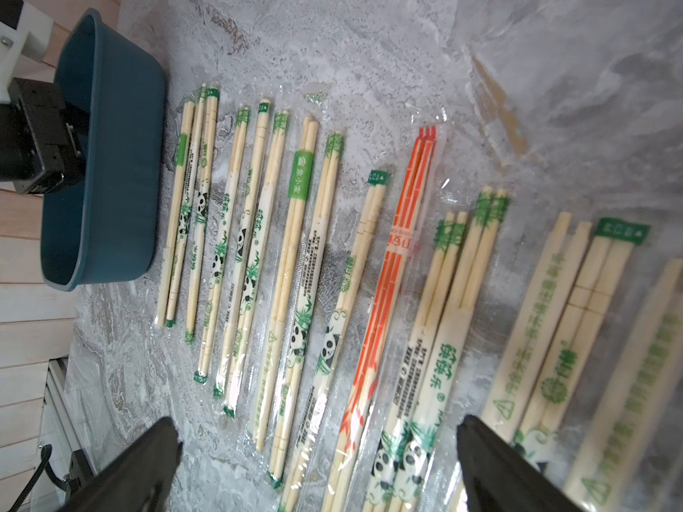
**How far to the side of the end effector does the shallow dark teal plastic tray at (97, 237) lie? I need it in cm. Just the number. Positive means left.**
19.5

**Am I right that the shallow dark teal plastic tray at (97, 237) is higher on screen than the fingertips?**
yes

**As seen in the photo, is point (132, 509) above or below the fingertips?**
below

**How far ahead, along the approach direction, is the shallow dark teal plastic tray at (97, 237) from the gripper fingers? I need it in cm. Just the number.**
17.7

